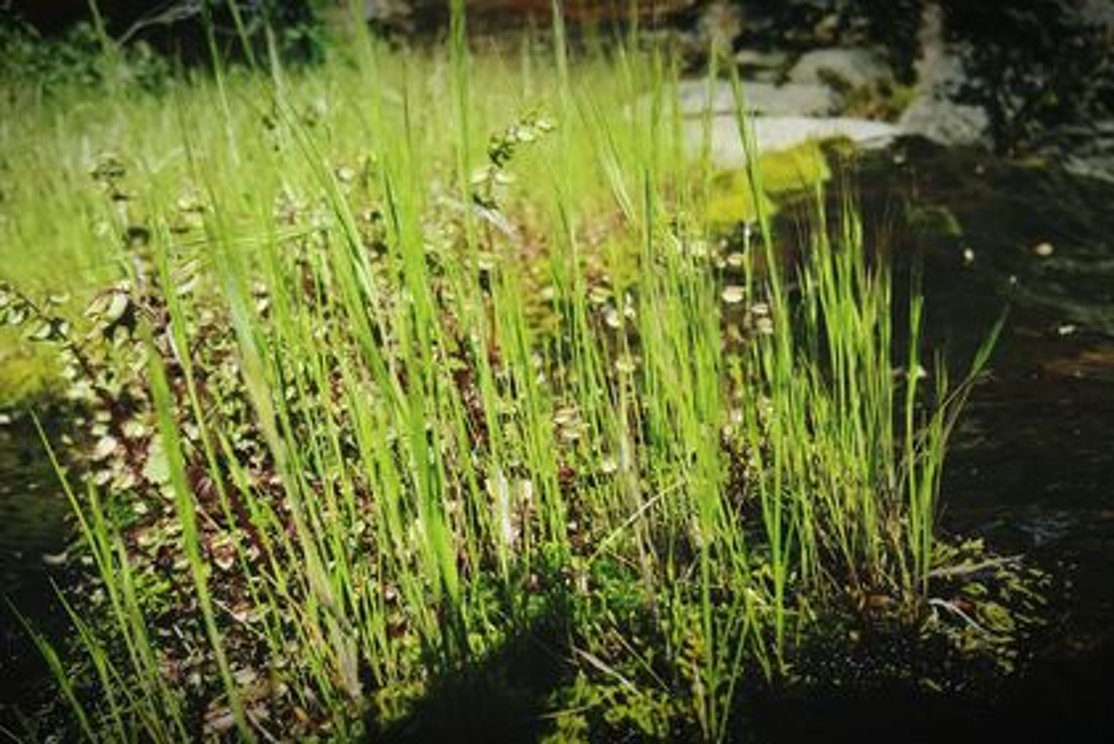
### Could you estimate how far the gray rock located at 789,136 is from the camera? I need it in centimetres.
152 centimetres

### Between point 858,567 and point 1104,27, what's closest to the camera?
point 858,567

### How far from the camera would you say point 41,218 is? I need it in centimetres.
121 centimetres

